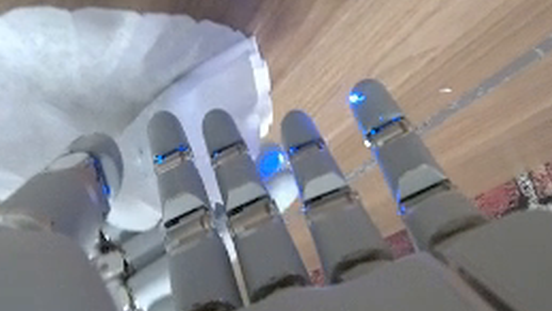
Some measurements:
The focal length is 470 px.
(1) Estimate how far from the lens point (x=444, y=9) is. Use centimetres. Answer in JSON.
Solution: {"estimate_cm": 24.6}
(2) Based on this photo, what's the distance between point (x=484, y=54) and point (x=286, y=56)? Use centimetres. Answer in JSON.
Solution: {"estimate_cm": 13.0}
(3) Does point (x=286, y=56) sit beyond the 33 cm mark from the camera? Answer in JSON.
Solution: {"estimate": false}
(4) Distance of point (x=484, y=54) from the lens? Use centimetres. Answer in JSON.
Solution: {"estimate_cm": 30.2}
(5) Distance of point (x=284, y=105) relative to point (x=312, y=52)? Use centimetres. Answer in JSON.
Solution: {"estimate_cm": 4.4}
